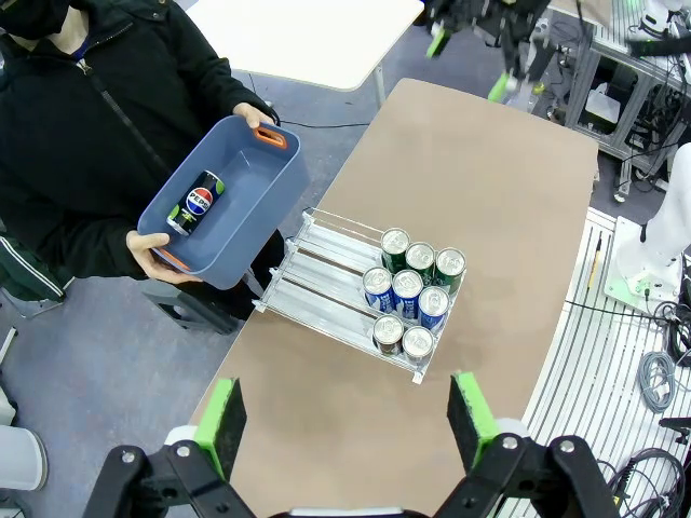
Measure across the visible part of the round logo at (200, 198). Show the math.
Physical span: about 4.8 cm
Edges: (189, 209), (209, 190)
Apparent span = sqrt((209 - 189)^2 + (209 - 190)^2) = 28 px
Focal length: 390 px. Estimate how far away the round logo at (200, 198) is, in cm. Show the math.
Distance = focal length * physical span / apparent span = 390 * 4.8 / 28 = 66.9 cm
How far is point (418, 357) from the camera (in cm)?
61.5
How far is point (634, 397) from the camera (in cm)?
71.8
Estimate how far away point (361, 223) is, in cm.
86.4
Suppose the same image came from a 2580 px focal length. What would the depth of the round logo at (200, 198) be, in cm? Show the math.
Distance = focal length * physical span / apparent span = 2580 * 4.8 / 28 = 442.3 cm
